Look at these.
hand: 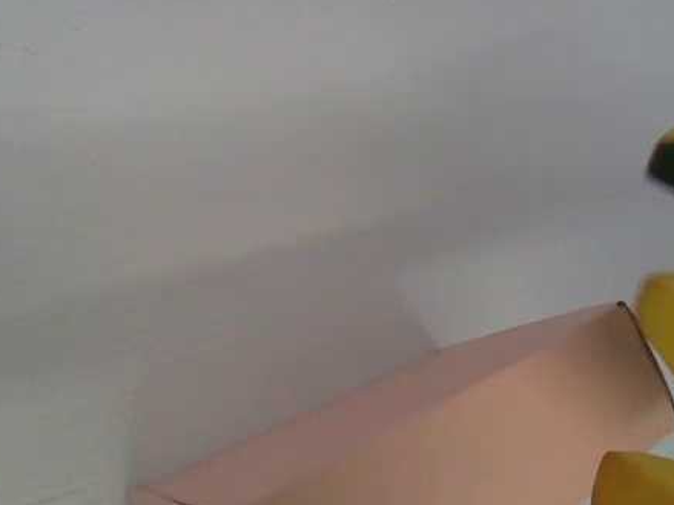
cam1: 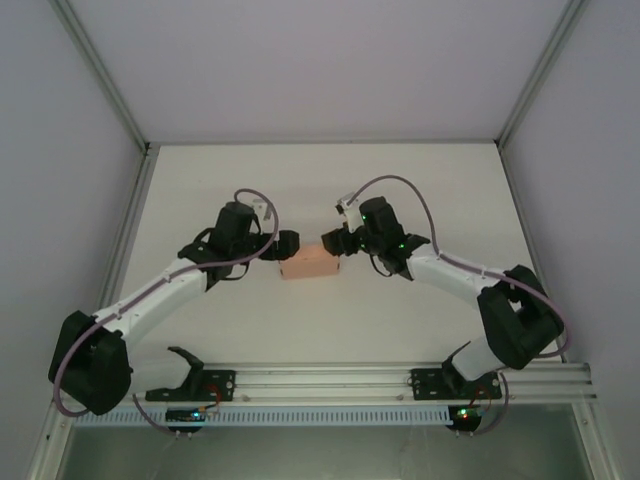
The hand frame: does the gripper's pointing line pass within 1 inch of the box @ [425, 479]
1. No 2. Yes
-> 1
